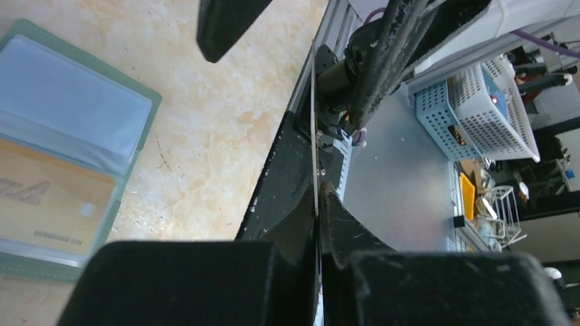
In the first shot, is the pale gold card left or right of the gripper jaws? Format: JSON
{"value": "left"}

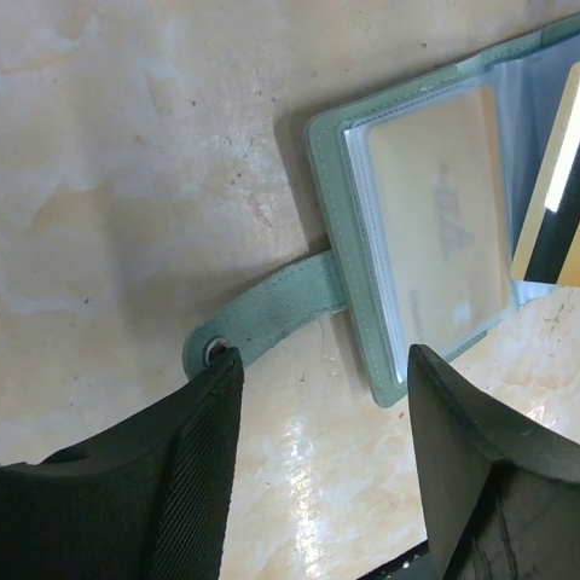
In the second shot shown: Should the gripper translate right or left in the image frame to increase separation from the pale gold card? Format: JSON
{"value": "left"}

